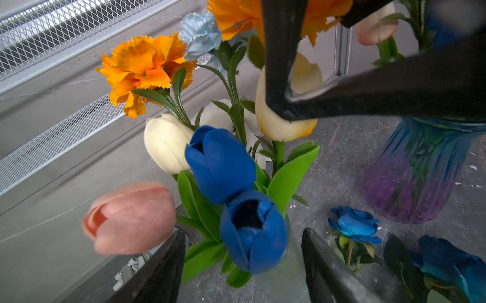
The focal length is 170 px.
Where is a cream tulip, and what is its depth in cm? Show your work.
Pixel: (167, 136)
Edges: (164, 171), (170, 114)
Size in pixels = sqrt((170 - 164)^2 + (171 - 114)^2) = 57 px
Real size ≈ 4.2 cm
Depth = focal length * real size / size in pixels = 170 * 4.2 / 57 = 12.5 cm
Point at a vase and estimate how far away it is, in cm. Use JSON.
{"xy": [412, 176], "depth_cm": 23.3}
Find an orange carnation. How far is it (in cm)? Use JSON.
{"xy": [142, 64], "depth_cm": 13.3}
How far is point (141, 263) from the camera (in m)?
0.39
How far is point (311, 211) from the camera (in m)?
0.35
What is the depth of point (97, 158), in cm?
35.4
